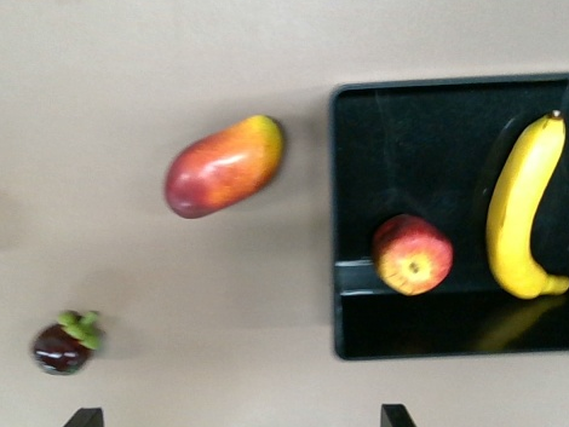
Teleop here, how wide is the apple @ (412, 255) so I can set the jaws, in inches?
3.0 in
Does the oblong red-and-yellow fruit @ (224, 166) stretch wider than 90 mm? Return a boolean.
false
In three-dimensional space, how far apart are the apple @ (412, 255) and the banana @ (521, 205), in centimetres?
11.5 cm
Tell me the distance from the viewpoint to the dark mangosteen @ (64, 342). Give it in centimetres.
49.4 cm
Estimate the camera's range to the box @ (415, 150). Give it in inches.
17.6 in
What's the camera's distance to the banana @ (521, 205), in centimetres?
43.3 cm
